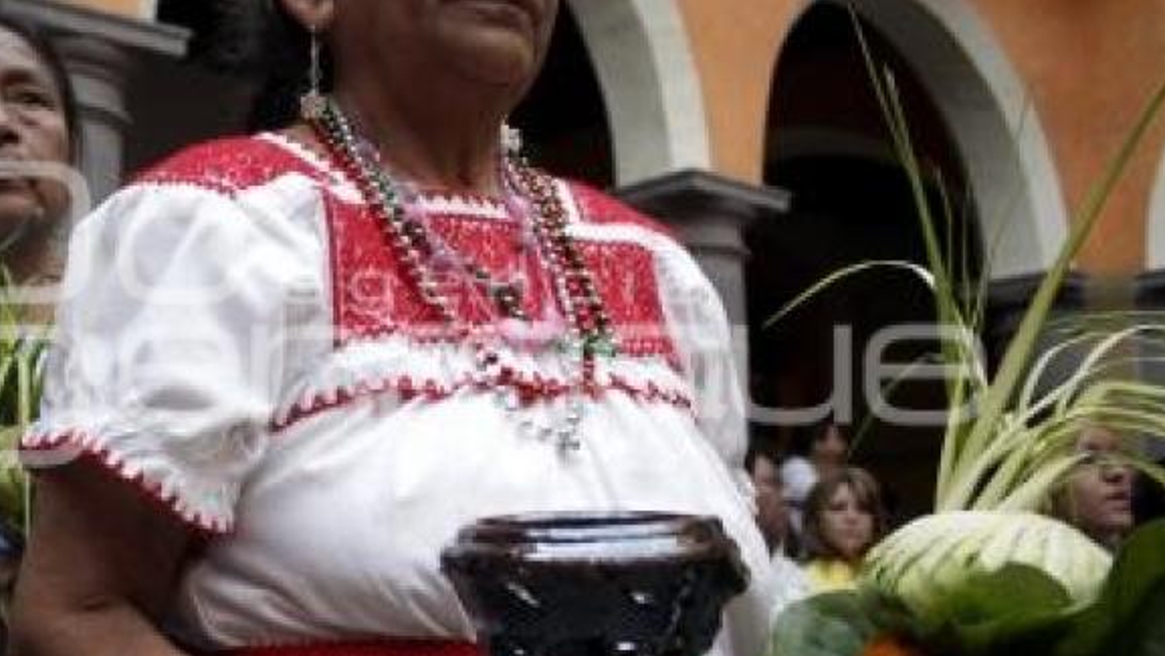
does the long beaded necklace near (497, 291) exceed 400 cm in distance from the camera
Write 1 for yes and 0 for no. 0
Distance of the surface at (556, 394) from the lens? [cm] 189.0 cm
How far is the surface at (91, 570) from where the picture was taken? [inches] 69.8 in
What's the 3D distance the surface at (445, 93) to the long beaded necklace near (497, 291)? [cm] 15.9 cm
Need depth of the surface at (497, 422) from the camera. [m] 1.847 m
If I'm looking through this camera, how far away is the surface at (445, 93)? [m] 1.998 m
